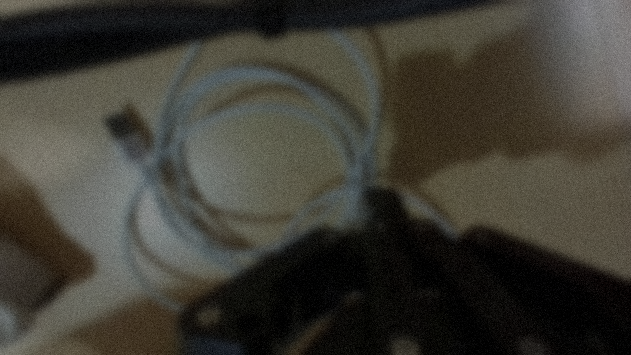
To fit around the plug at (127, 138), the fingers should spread 13 mm.
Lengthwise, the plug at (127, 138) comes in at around 26 mm.
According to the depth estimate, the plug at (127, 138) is 186 mm from the camera.
